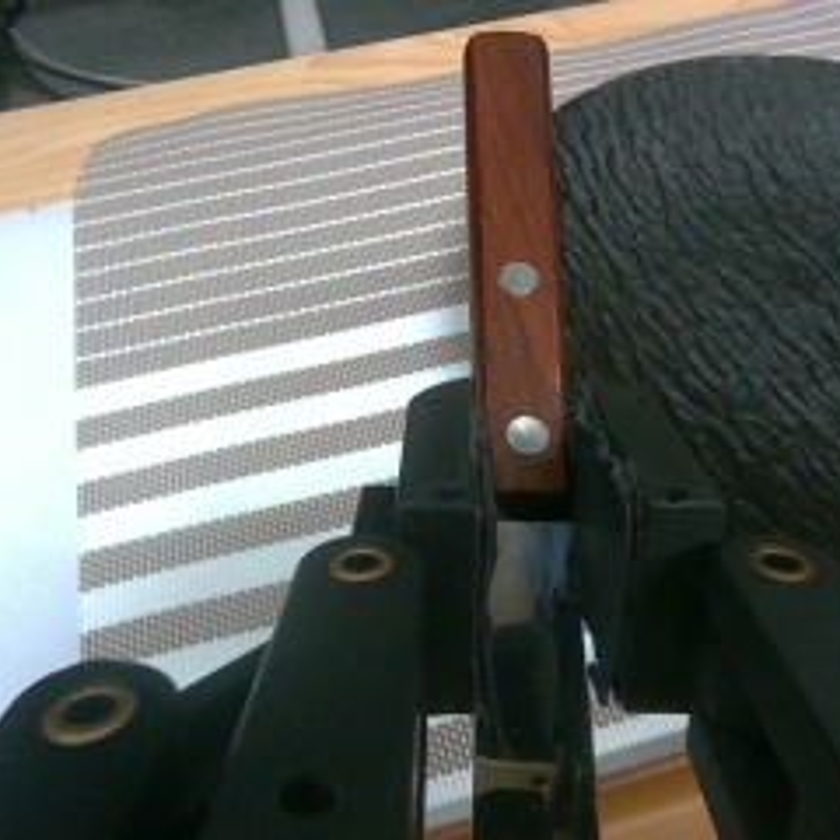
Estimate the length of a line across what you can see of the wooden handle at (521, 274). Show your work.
True size: about 1.1 cm
Edges: (475, 277), (558, 273)
Size in the image = sqrt((558 - 475)^2 + (277 - 273)^2) = 83 px
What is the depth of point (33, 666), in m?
0.190
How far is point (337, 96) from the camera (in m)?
0.332
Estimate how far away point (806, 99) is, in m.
0.270
